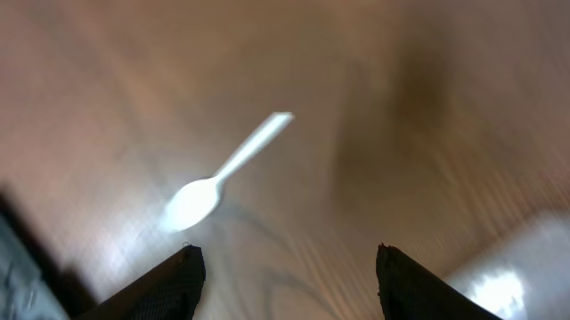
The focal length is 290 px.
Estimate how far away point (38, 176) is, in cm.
29.5
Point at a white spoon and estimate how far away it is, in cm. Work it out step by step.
Pixel: (194, 200)
Opposite edges: (167, 229), (284, 112)
Size in pixels = √((284 - 167)² + (229 - 112)²) = 165 px
Real size ≈ 17.5 cm
Depth = focal length × real size / size in pixels = 290 × 17.5 / 165 = 30.8 cm
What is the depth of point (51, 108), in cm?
29.7
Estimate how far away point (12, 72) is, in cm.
29.5
